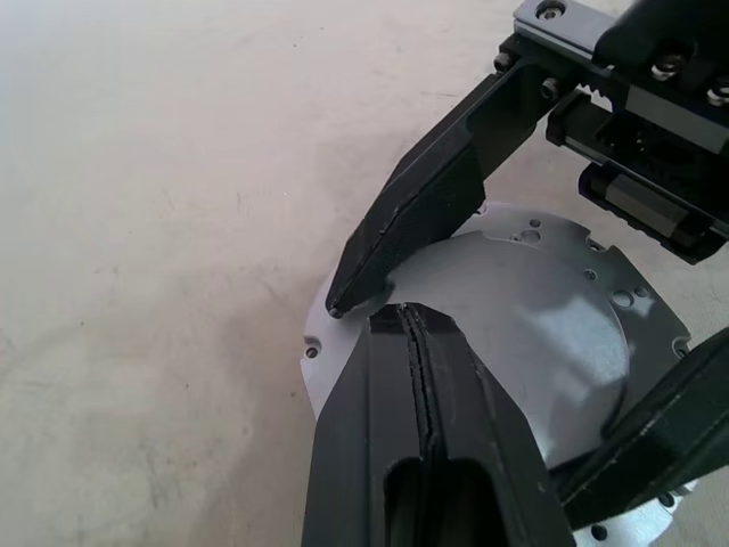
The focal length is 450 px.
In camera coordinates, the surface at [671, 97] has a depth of 8cm.
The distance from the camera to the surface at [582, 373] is 11cm.
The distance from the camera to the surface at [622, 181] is 11cm.
